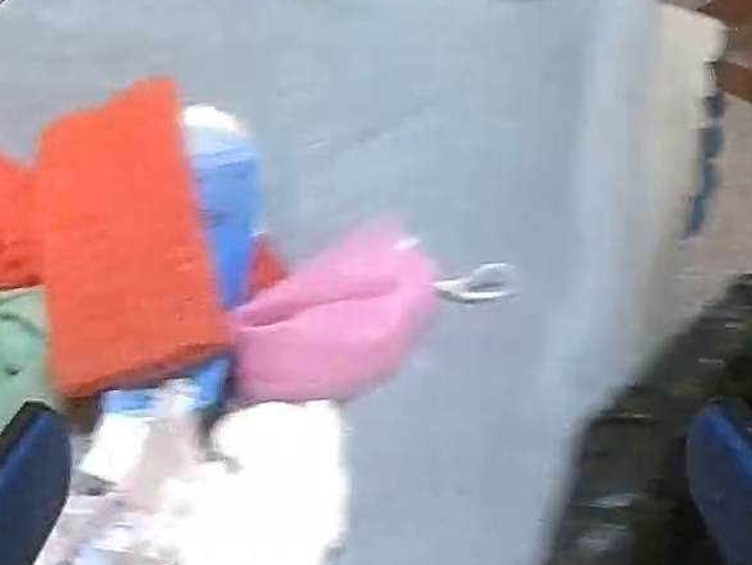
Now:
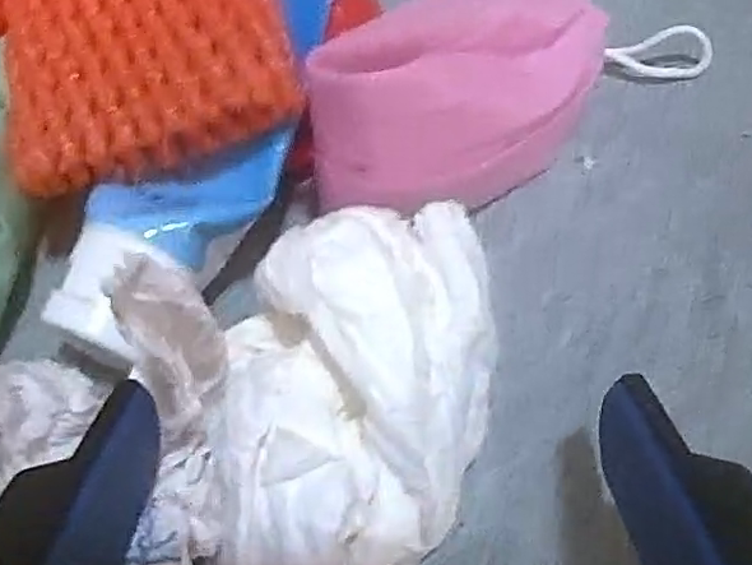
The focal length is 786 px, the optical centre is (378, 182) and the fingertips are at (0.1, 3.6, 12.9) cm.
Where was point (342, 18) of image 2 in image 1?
[258, 281]
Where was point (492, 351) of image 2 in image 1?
[348, 486]
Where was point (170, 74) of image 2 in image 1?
[148, 322]
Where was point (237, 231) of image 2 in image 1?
[197, 415]
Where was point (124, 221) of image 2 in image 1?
[127, 412]
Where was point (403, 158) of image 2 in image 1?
[295, 373]
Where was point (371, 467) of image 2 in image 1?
[273, 546]
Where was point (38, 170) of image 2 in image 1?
[71, 381]
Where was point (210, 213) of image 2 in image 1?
[180, 406]
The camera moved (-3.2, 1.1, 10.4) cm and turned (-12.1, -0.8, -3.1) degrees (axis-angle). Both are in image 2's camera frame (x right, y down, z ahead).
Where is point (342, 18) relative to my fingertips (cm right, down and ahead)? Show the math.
In image 1: (258, 281)
Lens distortion: small
Without the rotation = (258, 281) rotated by (12.1, 0.8, 3.1) degrees = (269, 108)
Parallax in y = 108 - 18 = 90 px
Pixels from centre = 108 - 182 = -74 px
Depth = (focal length * move down - pixels from centre * move ahead) / parallax = (786 * 1.1 - (-74) * 10.4) / 90 = (864.6 - (-769.6)) / 90 = 1634.2 / 90 = 18.2 cm
Right of the camera = (x - centre x) * depth / focal length = (342 - 378) * 18.2 / 786 = -0.8 cm
Down from the camera = (y - centre y) * depth / focal length = (18 - 182) * 18.2 / 786 = -3.8 cm
Offset = (right, down, depth) - fingertips = (-0.8, -3.8, 18.2) - (0.1, 3.6, 12.9) = (-0.9, -7.4, 5.3) cm
Between the fingers? no
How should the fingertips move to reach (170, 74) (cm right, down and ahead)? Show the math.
In image 1: (148, 322)
Lens distortion: too large to triangulate
Depth: about 15.4 cm
Right of the camera: about -4.2 cm
Down from the camera: about -2.2 cm
Offset = (right, down, depth) - fingertips = (-4.2, -2.2, 15.4) - (0.1, 3.6, 12.9) = (-4.3, -5.8, 2.5) cm
Between the fingers? no
